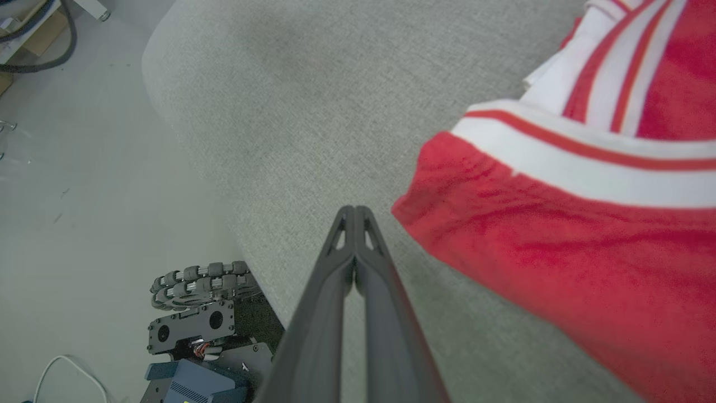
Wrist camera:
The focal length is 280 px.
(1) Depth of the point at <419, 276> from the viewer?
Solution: Approximately 5 inches.
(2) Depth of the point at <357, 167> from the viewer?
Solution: Approximately 6 inches.
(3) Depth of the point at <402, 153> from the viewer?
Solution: Approximately 6 inches.
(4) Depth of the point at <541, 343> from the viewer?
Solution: Approximately 4 inches.
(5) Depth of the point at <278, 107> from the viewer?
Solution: Approximately 7 inches.
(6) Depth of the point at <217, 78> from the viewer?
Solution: Approximately 9 inches.
